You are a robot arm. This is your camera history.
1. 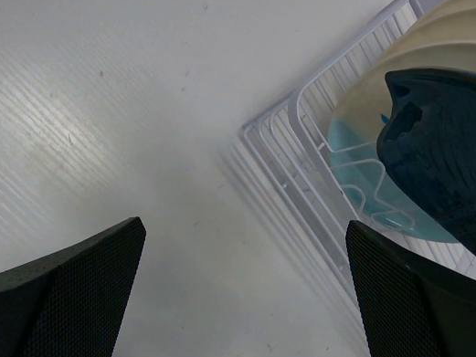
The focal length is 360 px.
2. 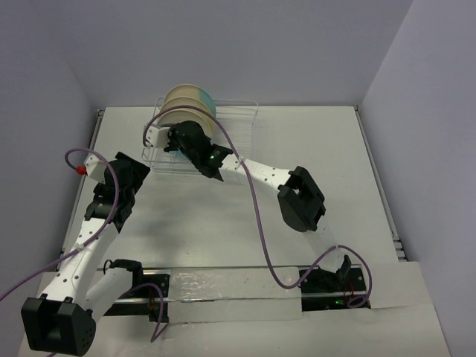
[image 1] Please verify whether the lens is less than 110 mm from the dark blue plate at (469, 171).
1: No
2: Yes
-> 1
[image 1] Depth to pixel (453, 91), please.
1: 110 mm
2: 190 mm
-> 2
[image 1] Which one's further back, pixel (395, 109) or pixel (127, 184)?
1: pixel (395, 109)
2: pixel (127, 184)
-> 2
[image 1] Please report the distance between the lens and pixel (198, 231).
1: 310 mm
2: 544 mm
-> 1
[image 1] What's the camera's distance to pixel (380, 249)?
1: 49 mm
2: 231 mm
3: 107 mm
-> 3
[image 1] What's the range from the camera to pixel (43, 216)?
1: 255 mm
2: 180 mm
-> 1
